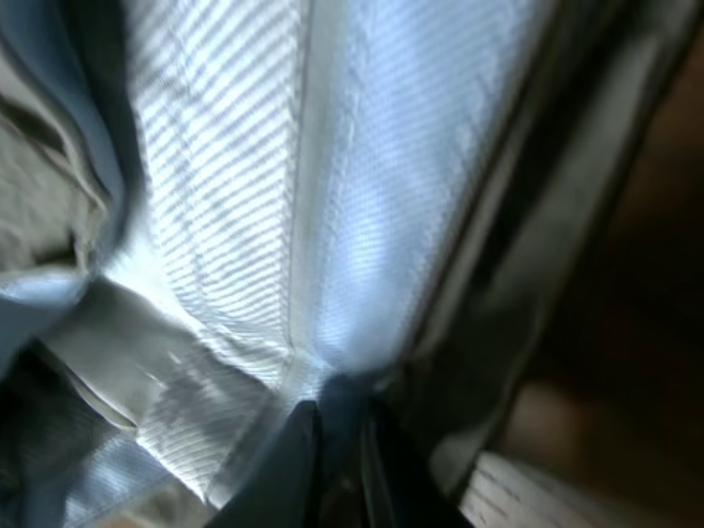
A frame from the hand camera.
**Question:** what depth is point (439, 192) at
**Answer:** around 3 inches

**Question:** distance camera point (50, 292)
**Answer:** around 5 inches

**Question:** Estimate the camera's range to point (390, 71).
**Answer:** around 3 inches

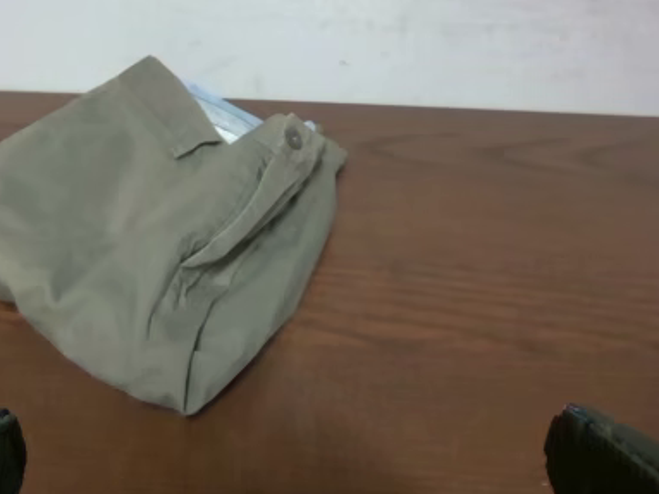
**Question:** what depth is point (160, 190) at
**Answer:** around 15 inches

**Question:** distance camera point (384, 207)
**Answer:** around 18 inches

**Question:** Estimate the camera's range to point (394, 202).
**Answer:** around 18 inches

